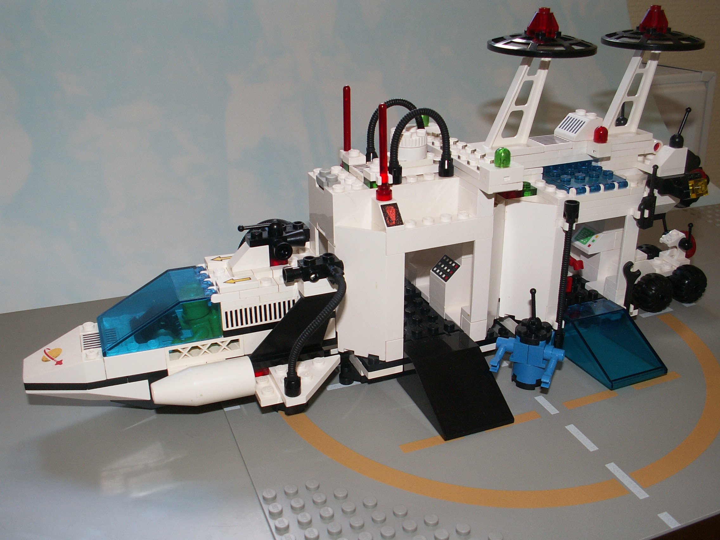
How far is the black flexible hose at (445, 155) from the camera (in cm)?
29.4
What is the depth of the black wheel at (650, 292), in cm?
38.0
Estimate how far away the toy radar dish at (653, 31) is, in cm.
33.8
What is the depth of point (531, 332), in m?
0.302
